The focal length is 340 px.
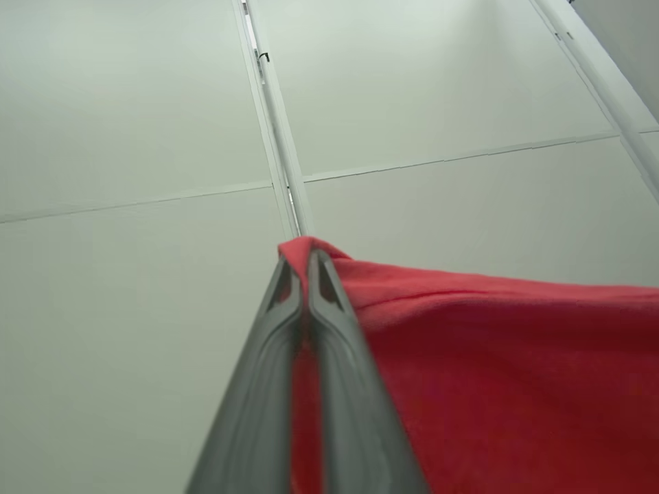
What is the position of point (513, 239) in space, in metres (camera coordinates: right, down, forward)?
(0.437, -0.018, 0.812)

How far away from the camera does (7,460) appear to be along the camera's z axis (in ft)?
1.758

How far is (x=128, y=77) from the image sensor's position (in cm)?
82.0

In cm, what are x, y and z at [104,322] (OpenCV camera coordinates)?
(-43.9, 14.7, 63.2)

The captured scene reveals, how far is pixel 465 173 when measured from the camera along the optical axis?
2.778 feet

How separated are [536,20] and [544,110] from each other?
1.235ft

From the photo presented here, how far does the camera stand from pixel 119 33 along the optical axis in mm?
860

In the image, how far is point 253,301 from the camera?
2.261ft

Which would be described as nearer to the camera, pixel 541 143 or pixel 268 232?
pixel 268 232

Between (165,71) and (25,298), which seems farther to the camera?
(165,71)

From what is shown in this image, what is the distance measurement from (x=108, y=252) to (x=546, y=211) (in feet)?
3.346

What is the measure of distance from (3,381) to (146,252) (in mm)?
341

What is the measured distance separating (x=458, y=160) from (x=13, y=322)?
103.6 cm

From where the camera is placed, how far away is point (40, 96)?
2.521 feet

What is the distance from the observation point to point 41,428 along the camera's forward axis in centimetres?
56.0

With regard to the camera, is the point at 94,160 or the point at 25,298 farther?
the point at 94,160

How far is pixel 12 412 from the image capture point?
558 mm

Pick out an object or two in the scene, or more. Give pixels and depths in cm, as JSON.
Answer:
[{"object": "pale wall", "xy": [79, 138], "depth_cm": 75.0}]
